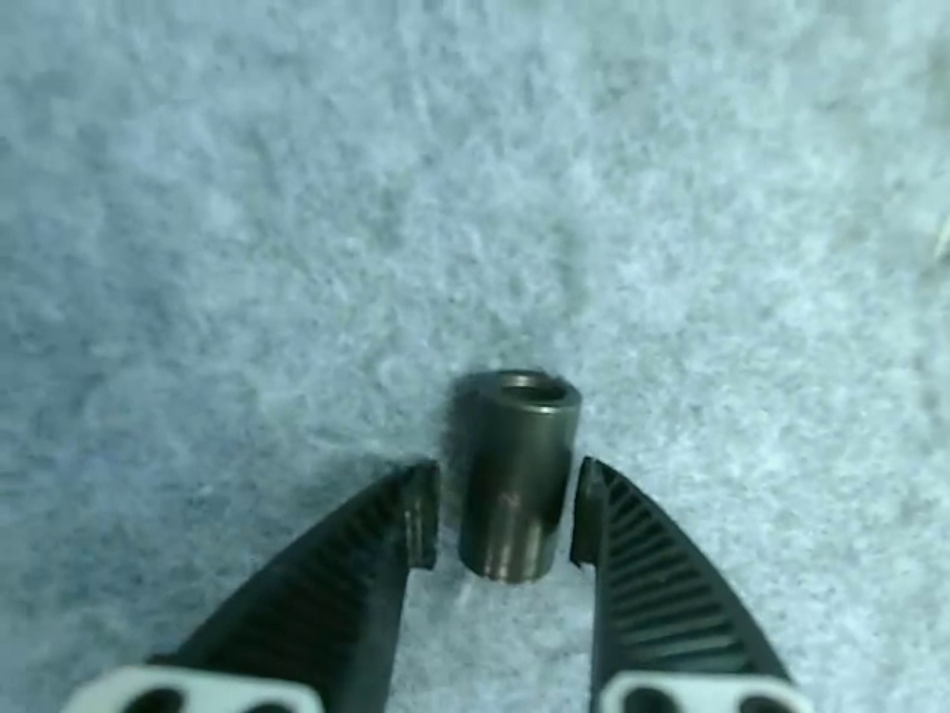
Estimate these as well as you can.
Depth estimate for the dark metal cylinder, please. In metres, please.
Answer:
0.109
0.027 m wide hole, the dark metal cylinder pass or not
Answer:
yes
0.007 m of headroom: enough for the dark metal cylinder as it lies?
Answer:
no
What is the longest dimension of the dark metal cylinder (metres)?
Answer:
0.037
